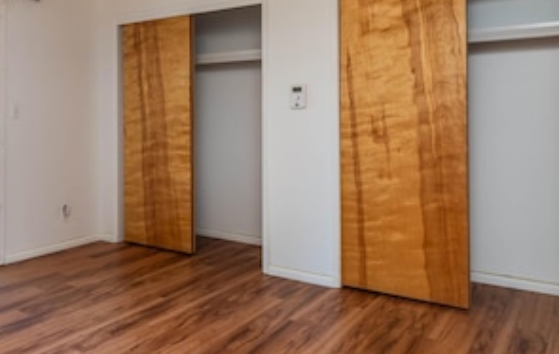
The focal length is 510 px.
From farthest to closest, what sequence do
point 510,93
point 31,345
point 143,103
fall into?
point 143,103, point 510,93, point 31,345

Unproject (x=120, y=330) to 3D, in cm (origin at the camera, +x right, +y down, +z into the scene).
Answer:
(-90, 85, 283)

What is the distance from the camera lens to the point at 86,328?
111 inches

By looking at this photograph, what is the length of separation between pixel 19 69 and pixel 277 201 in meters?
2.37

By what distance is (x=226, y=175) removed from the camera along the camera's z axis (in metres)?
5.00

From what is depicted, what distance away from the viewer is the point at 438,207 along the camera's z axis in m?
3.47

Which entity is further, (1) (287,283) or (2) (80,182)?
(2) (80,182)

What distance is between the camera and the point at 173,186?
4496mm

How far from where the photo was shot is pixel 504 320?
332 cm

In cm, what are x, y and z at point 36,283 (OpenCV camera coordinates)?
(-176, 76, 352)

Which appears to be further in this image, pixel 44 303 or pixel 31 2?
pixel 31 2

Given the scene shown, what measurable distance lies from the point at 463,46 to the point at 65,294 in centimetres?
298

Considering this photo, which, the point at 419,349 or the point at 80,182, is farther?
the point at 80,182

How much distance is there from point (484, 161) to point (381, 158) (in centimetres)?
82

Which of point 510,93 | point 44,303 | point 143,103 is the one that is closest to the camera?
point 44,303

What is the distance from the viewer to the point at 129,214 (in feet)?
15.6

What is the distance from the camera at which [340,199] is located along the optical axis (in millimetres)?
3738

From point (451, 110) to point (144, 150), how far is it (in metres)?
2.59

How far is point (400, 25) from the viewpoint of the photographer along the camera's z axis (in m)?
3.44

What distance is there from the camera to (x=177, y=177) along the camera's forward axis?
447cm

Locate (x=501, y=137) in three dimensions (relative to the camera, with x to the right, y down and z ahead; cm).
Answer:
(146, -29, 386)

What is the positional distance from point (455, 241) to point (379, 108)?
36.8 inches

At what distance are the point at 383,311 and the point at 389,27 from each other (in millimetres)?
1791
